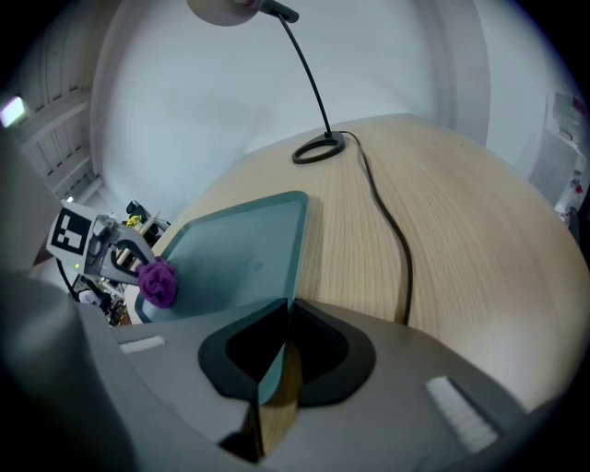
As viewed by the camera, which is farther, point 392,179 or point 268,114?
point 268,114

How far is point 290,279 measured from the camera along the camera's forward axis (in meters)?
0.132

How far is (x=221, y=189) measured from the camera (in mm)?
448

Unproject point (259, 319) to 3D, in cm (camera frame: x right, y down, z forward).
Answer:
(-2.1, 5.0, 7.3)

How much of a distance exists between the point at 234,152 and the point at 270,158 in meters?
0.572

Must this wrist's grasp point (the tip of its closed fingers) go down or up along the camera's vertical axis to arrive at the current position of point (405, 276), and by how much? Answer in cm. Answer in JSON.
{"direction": "up", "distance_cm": 2.0}

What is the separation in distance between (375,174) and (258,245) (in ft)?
0.658

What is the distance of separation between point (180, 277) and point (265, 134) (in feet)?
2.838

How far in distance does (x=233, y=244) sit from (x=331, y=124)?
2.474ft

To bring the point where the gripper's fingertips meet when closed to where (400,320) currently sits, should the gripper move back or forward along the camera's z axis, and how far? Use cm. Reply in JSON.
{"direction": "back", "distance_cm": 3.5}

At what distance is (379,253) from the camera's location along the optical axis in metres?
0.111

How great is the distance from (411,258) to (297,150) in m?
0.389

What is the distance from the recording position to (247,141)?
30.67 inches

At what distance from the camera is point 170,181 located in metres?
1.181

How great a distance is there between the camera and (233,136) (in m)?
0.766

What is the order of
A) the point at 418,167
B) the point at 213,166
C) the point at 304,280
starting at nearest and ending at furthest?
the point at 304,280
the point at 418,167
the point at 213,166

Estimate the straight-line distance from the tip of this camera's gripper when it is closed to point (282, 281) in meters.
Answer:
0.029

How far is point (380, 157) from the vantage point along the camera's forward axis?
219 mm

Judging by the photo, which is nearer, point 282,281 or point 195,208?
point 282,281

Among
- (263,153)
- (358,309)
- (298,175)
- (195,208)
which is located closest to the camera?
(358,309)

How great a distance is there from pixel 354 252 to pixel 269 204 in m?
0.153

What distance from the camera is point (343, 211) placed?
0.530ft

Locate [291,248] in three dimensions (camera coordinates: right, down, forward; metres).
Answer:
(-0.004, 0.016, 0.152)

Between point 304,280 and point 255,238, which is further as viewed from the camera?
point 255,238

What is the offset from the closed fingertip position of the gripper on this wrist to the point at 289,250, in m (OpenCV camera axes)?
(0.001, -0.035, 0.045)

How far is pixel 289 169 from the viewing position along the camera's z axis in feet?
1.056

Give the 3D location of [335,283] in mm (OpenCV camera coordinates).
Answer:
(33, 41, 109)
